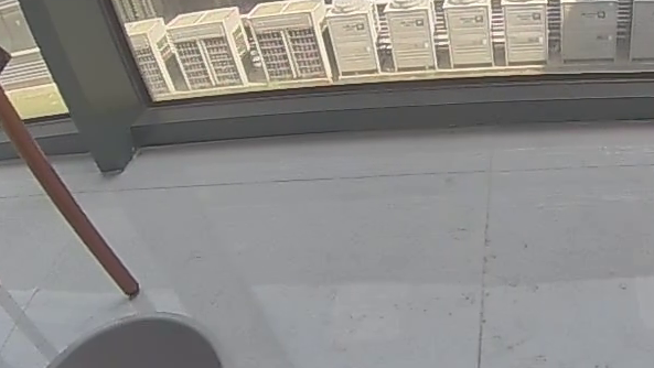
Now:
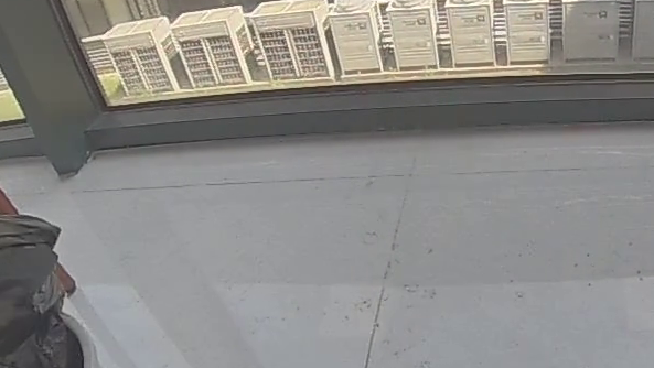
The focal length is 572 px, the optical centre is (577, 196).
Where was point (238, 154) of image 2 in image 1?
[266, 162]
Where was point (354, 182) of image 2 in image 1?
[399, 183]
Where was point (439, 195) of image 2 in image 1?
[492, 192]
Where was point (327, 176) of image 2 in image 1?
[368, 179]
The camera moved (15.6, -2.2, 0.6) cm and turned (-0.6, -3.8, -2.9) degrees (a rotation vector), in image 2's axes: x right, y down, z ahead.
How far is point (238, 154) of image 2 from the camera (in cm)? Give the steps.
In image 1: (266, 162)
Lens distortion: too large to triangulate
Depth by eye ≈ 104.3 cm
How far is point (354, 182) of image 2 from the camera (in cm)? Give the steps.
In image 1: (399, 183)
Lens distortion: too large to triangulate
Depth by eye ≈ 98.2 cm
